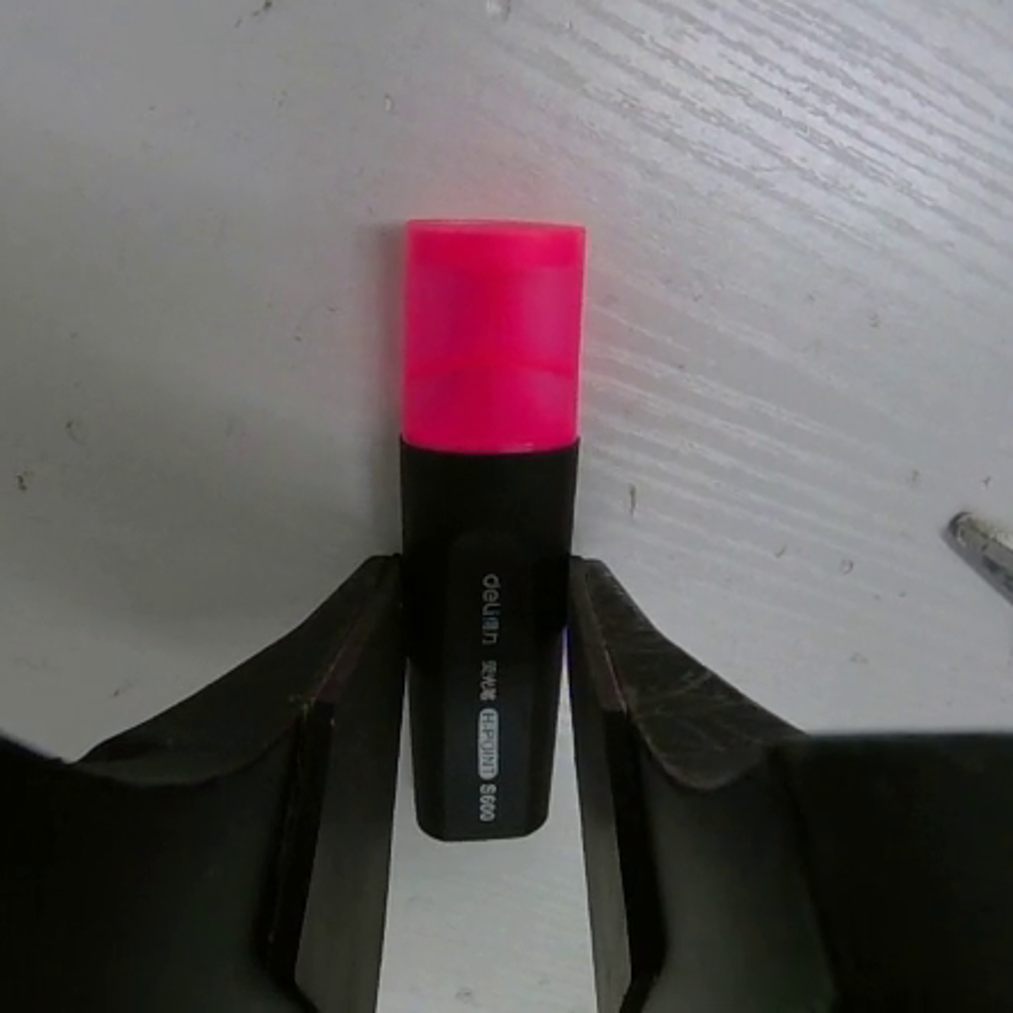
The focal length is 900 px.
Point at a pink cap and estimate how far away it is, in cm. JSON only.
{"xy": [490, 348], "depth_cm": 12.3}
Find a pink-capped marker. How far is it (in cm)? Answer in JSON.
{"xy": [497, 286], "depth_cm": 12.1}
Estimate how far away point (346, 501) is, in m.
0.145
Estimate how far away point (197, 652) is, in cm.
14.9
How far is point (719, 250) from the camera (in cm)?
14.1
